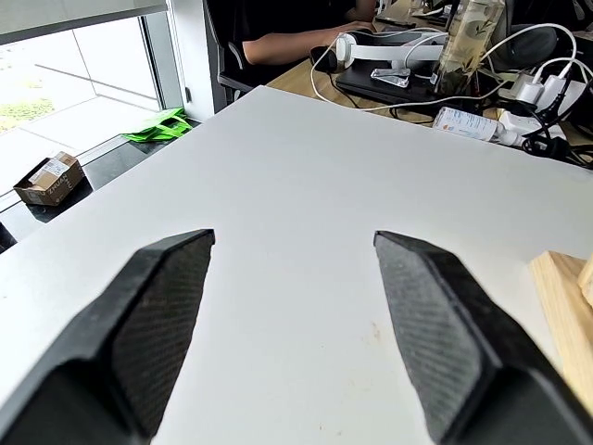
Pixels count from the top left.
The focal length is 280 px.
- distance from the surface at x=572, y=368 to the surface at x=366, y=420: 167 millimeters
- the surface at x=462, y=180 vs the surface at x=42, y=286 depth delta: 155 millimeters
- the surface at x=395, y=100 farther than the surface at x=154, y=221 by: 260 millimeters
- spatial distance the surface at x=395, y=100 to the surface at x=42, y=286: 586 millimeters
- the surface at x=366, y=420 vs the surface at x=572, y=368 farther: the surface at x=572, y=368
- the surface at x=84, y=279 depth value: 229 millimeters
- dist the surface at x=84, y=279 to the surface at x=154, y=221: 78 millimeters
